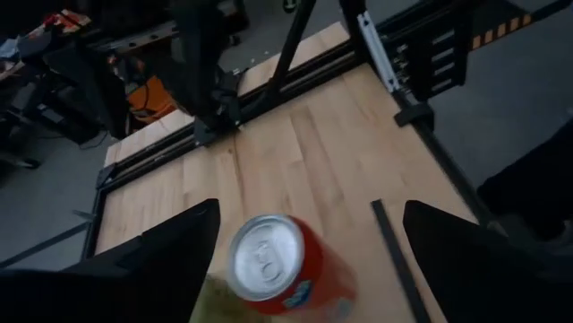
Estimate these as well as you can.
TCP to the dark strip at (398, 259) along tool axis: 101 millimetres
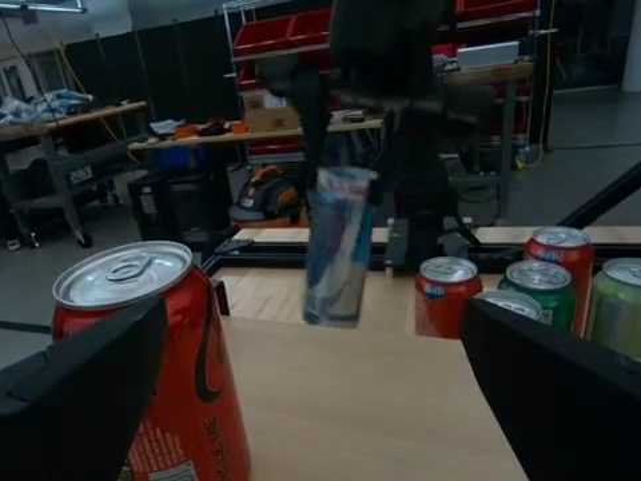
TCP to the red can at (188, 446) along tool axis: 39 millimetres
